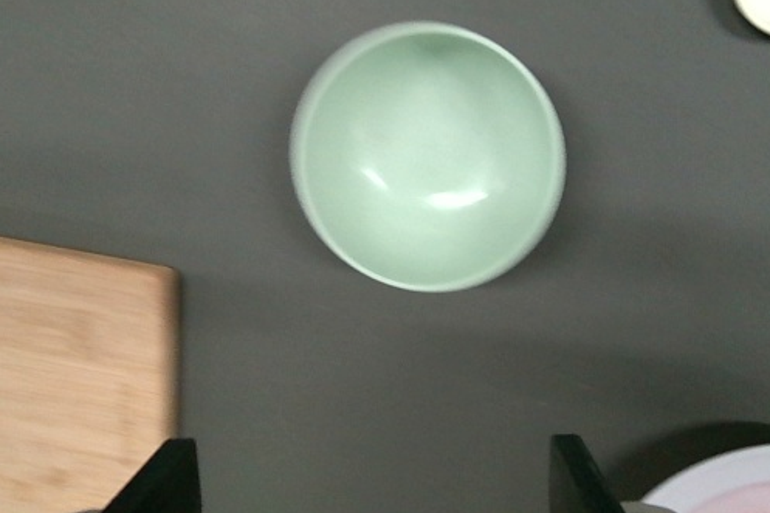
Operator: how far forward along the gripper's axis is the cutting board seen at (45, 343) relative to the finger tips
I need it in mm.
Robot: 239
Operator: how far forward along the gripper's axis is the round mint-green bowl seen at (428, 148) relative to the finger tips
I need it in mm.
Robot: 195
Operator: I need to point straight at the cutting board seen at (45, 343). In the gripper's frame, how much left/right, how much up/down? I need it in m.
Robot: 0.240 to the left / 0.023 down
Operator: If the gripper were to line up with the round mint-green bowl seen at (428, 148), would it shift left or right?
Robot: right
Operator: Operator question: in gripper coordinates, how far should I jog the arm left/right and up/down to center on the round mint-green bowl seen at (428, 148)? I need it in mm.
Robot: 18 to the right / 104 up
